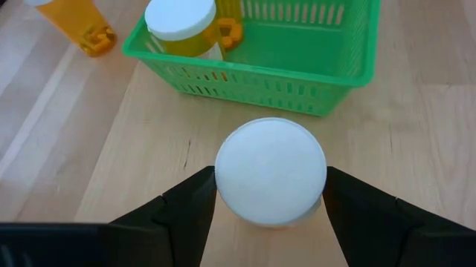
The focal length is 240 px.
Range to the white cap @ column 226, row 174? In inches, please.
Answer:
roughly 3.9 in
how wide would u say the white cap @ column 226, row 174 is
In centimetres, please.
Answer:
roughly 4.4 cm
